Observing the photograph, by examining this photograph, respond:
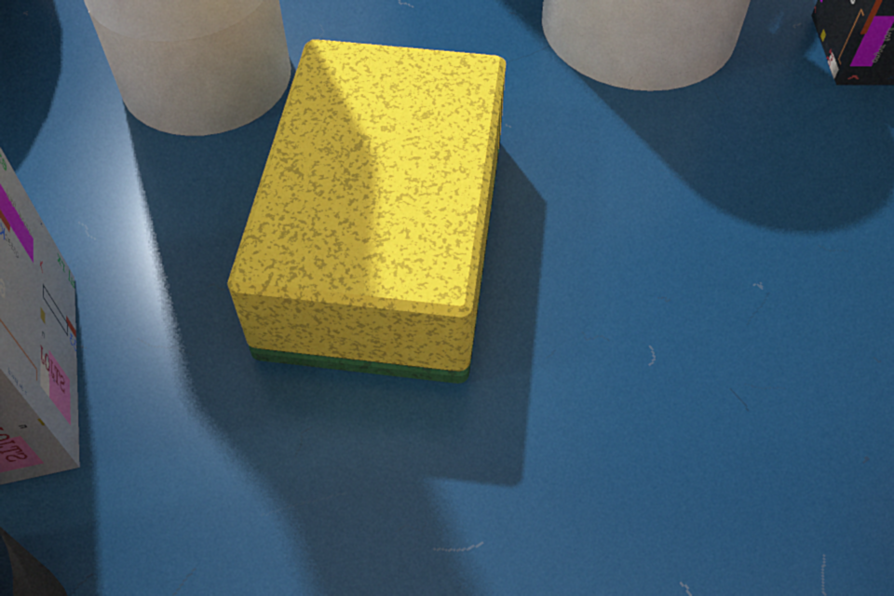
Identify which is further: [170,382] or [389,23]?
[389,23]

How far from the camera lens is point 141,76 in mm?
290

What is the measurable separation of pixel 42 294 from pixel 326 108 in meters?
0.093

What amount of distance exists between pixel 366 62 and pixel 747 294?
0.134 metres

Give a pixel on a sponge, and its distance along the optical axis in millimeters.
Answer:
[374, 213], 242 millimeters

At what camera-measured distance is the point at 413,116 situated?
0.861 feet

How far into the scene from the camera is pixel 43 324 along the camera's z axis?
0.234m

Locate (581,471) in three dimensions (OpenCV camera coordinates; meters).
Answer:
(0.035, 0.046, 0.240)

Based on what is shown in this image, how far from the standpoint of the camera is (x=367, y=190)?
0.247 meters

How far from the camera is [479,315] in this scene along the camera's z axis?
268 millimetres

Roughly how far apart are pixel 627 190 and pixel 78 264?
0.567 feet

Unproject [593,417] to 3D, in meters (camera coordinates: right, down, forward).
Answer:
(0.040, 0.033, 0.249)

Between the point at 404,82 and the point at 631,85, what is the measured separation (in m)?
0.093

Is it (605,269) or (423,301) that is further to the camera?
(605,269)

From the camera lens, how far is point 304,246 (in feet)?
0.774

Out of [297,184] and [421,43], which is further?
[421,43]

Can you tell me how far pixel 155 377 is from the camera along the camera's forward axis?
0.840 feet

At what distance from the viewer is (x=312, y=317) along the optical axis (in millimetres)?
235
